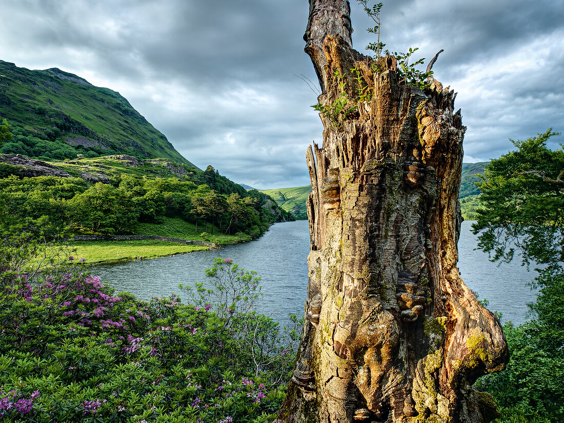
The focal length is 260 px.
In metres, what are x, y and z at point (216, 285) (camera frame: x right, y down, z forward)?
(-2.37, 2.69, 9.45)

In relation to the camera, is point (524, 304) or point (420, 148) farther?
point (524, 304)

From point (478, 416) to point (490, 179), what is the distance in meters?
17.2

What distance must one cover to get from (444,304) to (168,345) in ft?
20.5

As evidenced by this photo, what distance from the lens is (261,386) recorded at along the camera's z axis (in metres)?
5.18

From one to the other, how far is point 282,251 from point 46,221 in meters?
36.2

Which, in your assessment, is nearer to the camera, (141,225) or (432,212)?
(432,212)

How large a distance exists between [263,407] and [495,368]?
391cm

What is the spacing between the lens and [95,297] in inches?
317

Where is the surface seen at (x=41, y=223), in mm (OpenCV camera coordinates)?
(-8203, 402, 8883)

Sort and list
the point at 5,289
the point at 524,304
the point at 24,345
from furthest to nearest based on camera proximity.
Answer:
the point at 524,304 → the point at 5,289 → the point at 24,345

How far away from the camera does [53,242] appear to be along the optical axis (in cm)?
990

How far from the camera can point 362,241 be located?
12.2ft

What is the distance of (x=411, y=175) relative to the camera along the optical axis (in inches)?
147

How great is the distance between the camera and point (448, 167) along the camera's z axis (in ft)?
12.5

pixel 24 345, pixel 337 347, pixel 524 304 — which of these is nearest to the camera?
pixel 337 347

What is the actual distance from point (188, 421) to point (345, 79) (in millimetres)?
5774

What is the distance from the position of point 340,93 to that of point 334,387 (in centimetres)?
466

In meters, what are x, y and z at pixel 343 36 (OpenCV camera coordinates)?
(1.19, -3.37, 5.03)

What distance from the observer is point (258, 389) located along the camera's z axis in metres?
5.27

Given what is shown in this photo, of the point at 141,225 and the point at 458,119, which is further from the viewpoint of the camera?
the point at 141,225

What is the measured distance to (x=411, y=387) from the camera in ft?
11.5

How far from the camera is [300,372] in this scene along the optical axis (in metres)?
3.91
